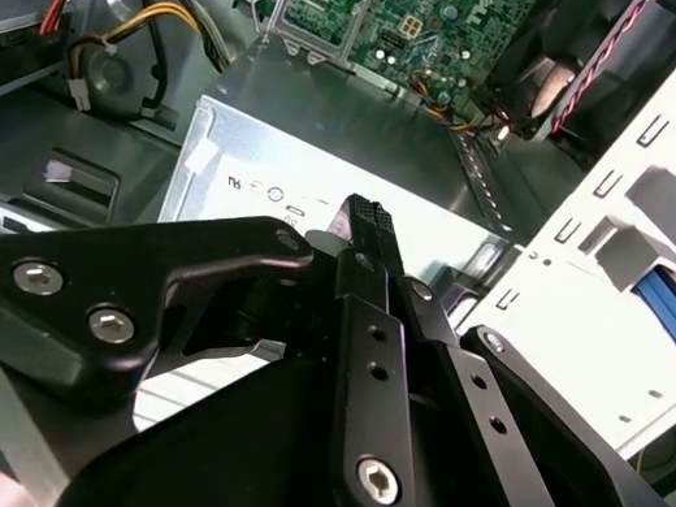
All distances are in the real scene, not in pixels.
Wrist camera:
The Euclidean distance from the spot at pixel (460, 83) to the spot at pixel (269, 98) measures 15 centimetres.
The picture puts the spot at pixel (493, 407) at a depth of 9 centimetres.
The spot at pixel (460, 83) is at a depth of 32 centimetres.
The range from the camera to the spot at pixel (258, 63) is 25 centimetres.
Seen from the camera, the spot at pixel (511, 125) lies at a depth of 22 centimetres.
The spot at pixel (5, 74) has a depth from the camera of 27 centimetres.
